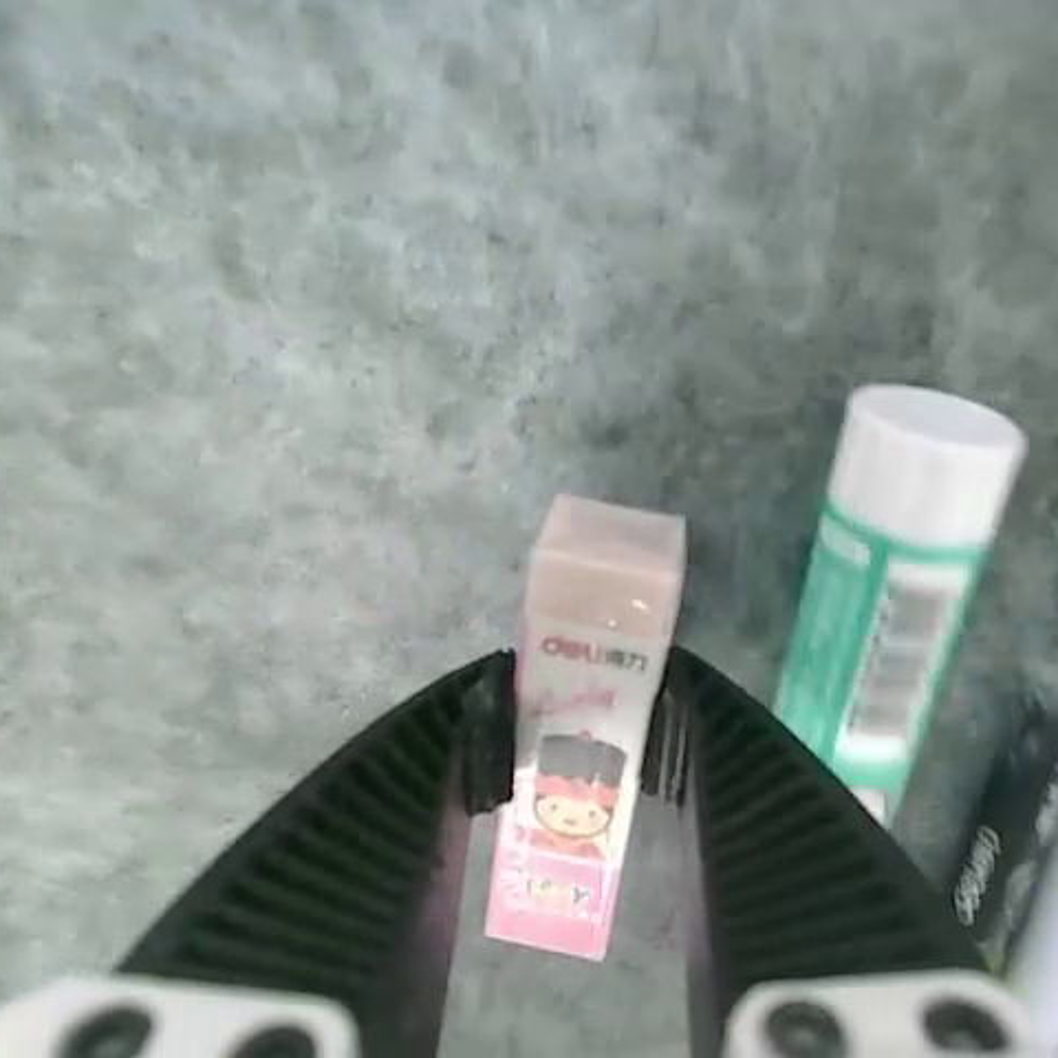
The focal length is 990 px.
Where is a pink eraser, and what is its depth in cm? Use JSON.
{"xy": [605, 576], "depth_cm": 11.2}
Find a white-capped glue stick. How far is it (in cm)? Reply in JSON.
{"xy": [907, 576], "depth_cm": 11.7}
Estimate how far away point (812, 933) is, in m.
0.085
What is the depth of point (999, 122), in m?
0.115
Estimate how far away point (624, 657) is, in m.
0.118
